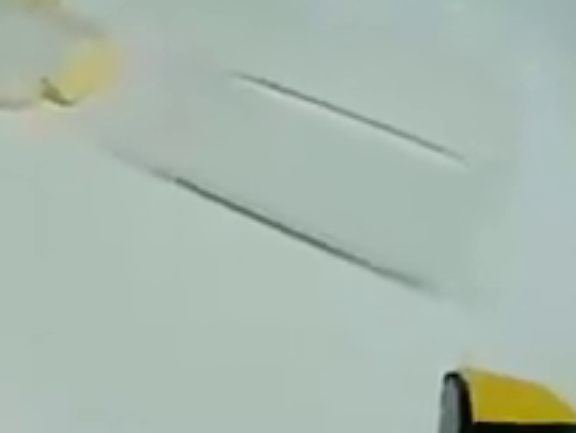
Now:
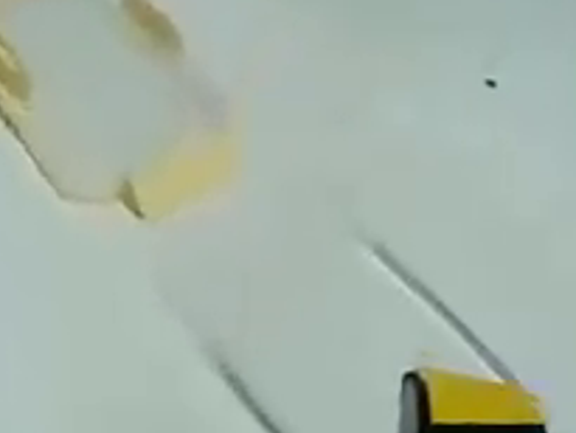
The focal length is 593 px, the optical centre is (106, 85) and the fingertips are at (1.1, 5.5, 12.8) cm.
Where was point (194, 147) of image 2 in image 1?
[89, 54]
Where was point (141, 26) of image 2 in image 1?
out of view
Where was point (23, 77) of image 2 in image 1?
out of view
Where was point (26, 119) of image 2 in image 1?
out of view
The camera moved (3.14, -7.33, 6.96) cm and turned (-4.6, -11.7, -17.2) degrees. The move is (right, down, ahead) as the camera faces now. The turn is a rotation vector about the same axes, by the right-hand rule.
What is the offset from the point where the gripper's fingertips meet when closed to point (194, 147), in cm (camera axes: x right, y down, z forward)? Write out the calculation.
Same point in image 1: (89, 54)
Lens distortion: small
Without the rotation = (89, 54) rotated by (4.6, 11.7, 17.2) degrees = (227, 20)
Parallax in y = 20 - 147 = -127 px
Pixels from centre = 20 - 85 = -65 px
Depth = (focal length · move down - pixels from centre · move ahead) / parallax = (593 · (-7.33) - (-65) · 6.96) / (-127) = (-4346.69 - (-452.4)) / (-127) = -3894.29 / (-127) = 30.7 cm
Right of the camera = (x - centre x) · depth / focal length = (194 - 106) · 30.7 / 593 = 4.6 cm
Down from the camera = (y - centre y) · depth / focal length = (147 - 85) · 30.7 / 593 = 3.2 cm
Offset = (right, down, depth) - fingertips = (4.6, 3.2, 30.7) - (1.1, 5.5, 12.8) = (3.5, -2.3, 17.9) cm
Would the fingertips close on that exact spot? no
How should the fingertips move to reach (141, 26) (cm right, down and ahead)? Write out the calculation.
Same point in image 1: out of view, so can't triangulate
Estimated depth ≈ 35.7 cm
Right of the camera = (x - centre x) · depth / focal length = (141 - 106) · 35.7 / 593 = 2.1 cm
Down from the camera = (y - centre y) · depth / focal length = (26 - 85) · 35.7 / 593 = -3.6 cm
Offset = (right, down, depth) - fingertips = (2.1, -3.6, 35.7) - (1.1, 5.5, 12.8) = (1.0, -9.1, 22.9) cm
Would the fingertips close on that exact spot? no
